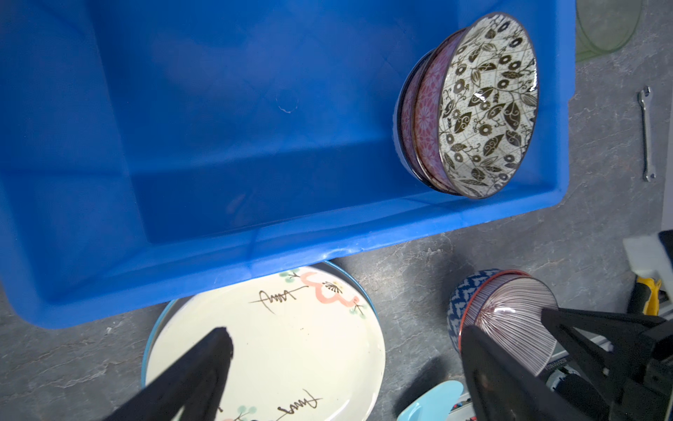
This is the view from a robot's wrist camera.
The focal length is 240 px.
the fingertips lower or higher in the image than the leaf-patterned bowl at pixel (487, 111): lower
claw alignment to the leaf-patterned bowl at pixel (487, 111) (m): right by 0.137; up by 0.063
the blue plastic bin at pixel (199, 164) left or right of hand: left
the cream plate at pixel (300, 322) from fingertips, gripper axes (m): left by 0.036; down by 0.099; forward by 0.090
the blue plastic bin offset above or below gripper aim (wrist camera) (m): up by 0.025
